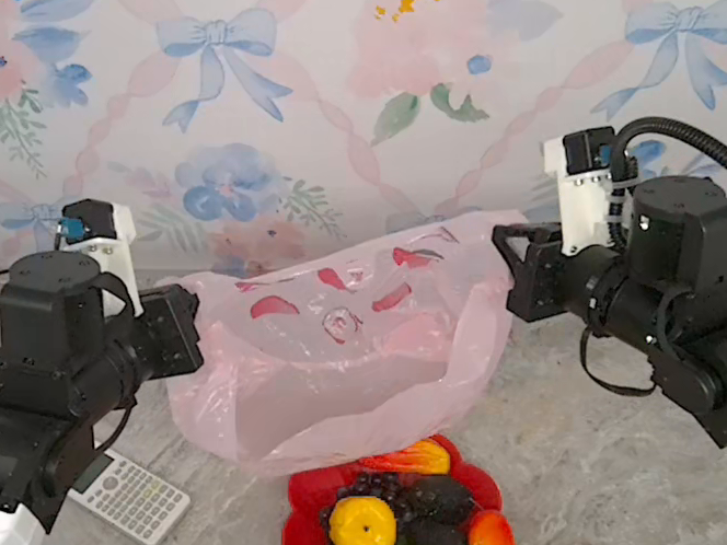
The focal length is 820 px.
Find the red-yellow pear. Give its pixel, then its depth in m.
(492, 541), 0.880 m
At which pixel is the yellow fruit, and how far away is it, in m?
(362, 528), 0.866 m
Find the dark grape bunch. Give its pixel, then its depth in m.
(390, 486), 0.973 m
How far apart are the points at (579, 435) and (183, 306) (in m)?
0.641
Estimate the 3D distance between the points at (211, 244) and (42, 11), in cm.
40.5
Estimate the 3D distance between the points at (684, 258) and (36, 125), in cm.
86.7
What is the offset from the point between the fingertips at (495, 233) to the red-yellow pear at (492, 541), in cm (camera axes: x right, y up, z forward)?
2.8, -30.8, 14.9
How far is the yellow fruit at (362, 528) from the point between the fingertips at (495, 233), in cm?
34.0
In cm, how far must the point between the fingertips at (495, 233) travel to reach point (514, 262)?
4.0
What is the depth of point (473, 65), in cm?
102.8
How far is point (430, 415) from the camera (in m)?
0.786
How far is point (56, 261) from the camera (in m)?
0.543
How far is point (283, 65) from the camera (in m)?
1.019
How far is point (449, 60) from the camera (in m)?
1.010
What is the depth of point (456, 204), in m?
1.197
